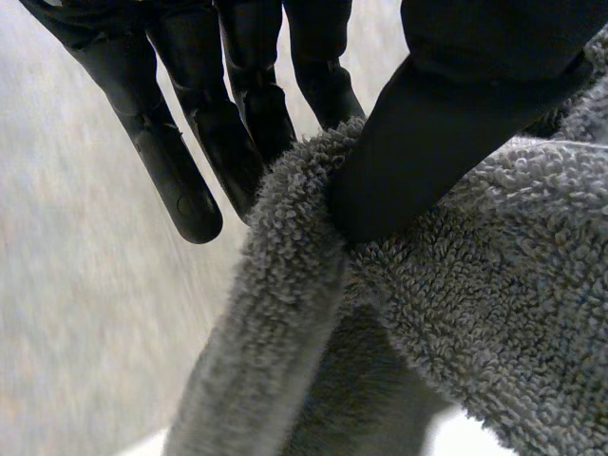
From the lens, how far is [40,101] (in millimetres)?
613

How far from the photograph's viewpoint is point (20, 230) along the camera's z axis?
580mm

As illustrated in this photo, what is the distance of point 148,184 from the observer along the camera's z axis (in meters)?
0.67

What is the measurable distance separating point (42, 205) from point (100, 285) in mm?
157

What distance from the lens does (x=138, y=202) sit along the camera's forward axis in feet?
2.17

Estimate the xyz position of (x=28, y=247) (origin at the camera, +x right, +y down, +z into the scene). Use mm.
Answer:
(-435, 26, 582)

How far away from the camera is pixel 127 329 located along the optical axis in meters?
0.63

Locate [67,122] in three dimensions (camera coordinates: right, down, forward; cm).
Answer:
(-40.2, -18.5, 62.7)

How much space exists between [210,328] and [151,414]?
0.17m

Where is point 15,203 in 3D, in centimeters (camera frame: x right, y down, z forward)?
(-45.5, -4.3, 58.1)

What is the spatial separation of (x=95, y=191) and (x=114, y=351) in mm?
273

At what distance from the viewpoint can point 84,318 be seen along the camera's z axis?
23.75 inches

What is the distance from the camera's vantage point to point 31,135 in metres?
0.60

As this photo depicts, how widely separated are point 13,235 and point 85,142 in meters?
0.19

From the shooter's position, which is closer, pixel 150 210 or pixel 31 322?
pixel 31 322

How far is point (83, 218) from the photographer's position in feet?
2.04

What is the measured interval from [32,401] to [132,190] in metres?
0.36

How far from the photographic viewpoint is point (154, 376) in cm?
63.8

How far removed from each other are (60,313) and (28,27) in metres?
0.48
